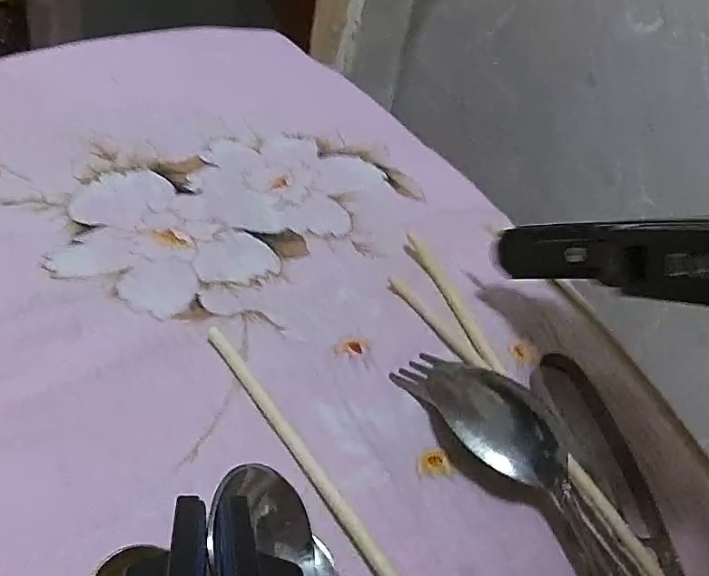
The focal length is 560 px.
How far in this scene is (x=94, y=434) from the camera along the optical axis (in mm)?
148

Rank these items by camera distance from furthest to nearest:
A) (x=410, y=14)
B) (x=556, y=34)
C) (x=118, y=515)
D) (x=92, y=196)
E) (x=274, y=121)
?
1. (x=410, y=14)
2. (x=556, y=34)
3. (x=274, y=121)
4. (x=92, y=196)
5. (x=118, y=515)

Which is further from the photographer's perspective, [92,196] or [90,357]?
[92,196]

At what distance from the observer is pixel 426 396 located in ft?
0.60

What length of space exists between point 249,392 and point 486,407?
77mm

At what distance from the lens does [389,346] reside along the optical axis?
0.659 ft

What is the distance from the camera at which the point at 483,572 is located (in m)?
0.15

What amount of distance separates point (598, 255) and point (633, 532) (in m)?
0.09

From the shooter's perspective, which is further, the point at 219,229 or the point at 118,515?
the point at 219,229

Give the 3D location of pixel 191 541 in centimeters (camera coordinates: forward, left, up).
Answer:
(9.3, 2.9, -4.7)

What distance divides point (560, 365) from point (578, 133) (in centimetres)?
57.7

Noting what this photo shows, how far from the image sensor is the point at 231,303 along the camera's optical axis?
0.20 m

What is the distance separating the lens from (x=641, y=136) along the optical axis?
61.2cm

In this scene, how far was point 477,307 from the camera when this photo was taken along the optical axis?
231 mm

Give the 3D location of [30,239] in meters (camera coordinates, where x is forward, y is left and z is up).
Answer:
(0.204, 0.132, 0.024)

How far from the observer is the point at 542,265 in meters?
0.19

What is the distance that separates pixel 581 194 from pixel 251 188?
0.58 meters

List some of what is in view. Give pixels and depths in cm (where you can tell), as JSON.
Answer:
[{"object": "fork", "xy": [428, 373], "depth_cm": 19.3}, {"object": "loose chopstick", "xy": [328, 495], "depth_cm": 15.1}, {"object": "steel spoon", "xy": [264, 522]}]
